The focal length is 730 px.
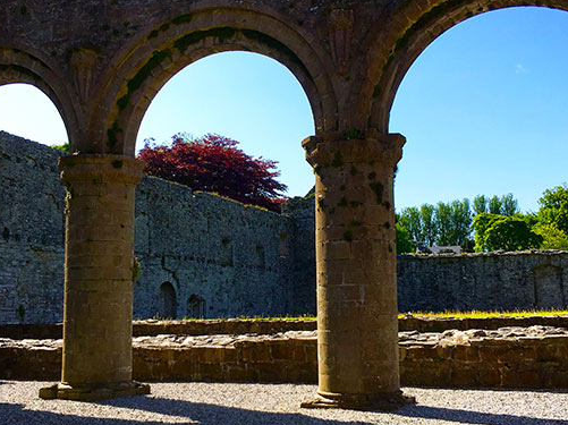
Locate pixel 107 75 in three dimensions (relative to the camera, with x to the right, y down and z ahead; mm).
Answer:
(-2410, -1869, 9824)

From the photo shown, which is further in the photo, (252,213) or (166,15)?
(252,213)

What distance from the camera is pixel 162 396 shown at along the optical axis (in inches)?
373

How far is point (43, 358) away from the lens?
11754 millimetres

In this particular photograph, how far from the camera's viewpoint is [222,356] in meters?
11.0

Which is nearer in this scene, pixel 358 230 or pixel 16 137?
pixel 358 230

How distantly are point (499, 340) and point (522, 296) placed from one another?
1752 cm

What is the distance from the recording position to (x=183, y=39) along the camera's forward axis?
31.9 ft

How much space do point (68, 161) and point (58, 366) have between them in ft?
12.4

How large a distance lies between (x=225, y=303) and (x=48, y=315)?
28.3ft

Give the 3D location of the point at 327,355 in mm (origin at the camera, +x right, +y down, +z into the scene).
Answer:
(485, 1614, 8249)

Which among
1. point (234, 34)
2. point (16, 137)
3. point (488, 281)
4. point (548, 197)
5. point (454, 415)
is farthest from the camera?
point (548, 197)

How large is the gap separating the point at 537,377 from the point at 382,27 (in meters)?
4.89

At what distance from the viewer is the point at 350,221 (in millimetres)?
8270

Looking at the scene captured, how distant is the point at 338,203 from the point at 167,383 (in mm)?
4510

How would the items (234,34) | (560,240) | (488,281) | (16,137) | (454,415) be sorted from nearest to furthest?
(454,415) → (234,34) → (16,137) → (488,281) → (560,240)

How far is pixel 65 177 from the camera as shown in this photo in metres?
9.73

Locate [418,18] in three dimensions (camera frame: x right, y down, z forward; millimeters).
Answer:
(1561, -2248, 8466)

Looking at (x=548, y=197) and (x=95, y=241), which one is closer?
(x=95, y=241)

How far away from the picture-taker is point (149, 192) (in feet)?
75.1

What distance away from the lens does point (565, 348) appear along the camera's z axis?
9.32 m

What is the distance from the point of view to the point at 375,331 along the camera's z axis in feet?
26.5

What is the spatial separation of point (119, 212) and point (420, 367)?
4583mm
